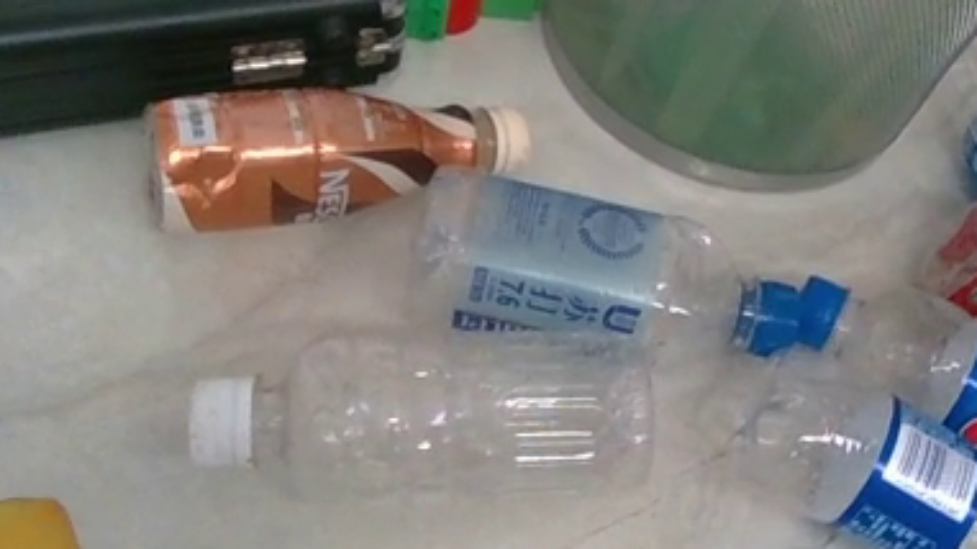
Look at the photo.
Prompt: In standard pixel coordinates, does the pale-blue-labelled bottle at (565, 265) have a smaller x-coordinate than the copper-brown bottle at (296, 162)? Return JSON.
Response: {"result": "no"}

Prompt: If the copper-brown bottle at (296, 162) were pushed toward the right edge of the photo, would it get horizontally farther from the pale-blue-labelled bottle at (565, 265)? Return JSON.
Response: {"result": "no"}

